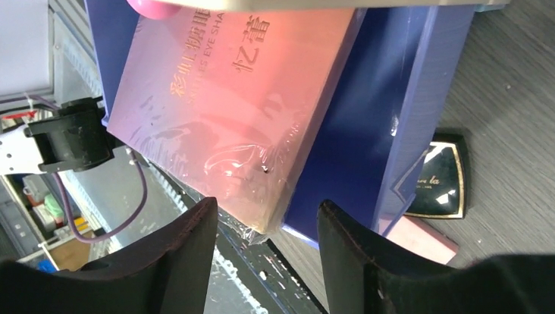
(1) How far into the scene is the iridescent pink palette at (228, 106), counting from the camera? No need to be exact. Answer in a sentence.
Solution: Seen from the camera, the iridescent pink palette at (228, 106) lies at a depth of 7 inches.
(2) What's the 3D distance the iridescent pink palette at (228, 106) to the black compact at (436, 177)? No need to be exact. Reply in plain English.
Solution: Straight-line distance, the iridescent pink palette at (228, 106) to the black compact at (436, 177): 7 inches.
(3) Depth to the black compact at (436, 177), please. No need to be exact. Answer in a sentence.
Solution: The camera is separated from the black compact at (436, 177) by 10 inches.
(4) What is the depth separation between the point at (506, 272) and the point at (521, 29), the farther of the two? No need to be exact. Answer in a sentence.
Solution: With the point at (506, 272) set to zero depth, the point at (521, 29) sits at 7 inches.
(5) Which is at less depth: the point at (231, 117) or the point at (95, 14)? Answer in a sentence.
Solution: Between the point at (95, 14) and the point at (231, 117), the nearer to the camera turns out to be the point at (231, 117).
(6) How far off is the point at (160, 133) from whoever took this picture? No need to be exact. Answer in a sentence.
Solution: In this image, the depth of the point at (160, 133) is roughly 8 inches.
